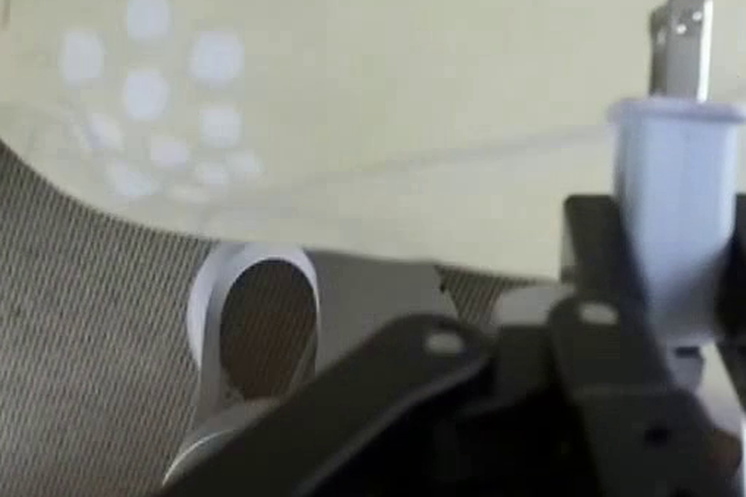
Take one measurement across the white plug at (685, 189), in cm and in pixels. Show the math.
Physical span ≈ 1.7 cm
Edge pixels: (614, 180), (735, 196)
Span in pixels = sqrt((735 - 614)^2 + (196 - 180)^2) = 122 px
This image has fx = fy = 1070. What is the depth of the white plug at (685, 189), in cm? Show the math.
Depth = focal length * physical span / span in pixels = 1070 * 1.7 / 122 = 14.9 cm
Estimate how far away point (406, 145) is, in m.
0.267
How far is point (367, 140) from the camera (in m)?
0.268
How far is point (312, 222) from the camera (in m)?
0.286
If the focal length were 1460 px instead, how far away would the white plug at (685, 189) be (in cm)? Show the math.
Depth = focal length * physical span / span in pixels = 1460 * 1.7 / 122 = 20.3 cm
